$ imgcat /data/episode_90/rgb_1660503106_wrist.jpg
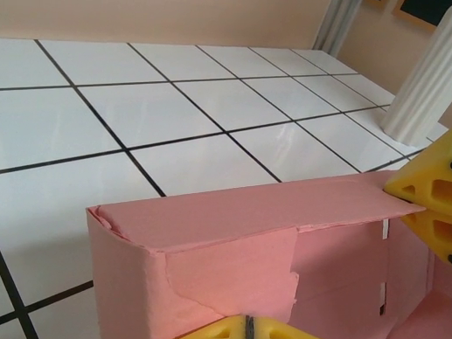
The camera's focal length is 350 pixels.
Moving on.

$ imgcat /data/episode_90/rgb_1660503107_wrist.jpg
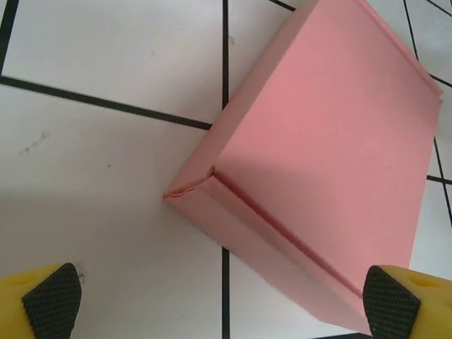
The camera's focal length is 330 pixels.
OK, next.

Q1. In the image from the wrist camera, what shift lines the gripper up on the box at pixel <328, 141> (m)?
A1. 0.046 m to the right, 0.015 m up

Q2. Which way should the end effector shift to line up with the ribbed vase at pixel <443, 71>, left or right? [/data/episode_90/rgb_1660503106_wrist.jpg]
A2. Right

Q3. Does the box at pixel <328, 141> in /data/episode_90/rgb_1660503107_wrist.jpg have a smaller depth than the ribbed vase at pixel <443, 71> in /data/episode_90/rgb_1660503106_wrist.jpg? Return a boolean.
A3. True

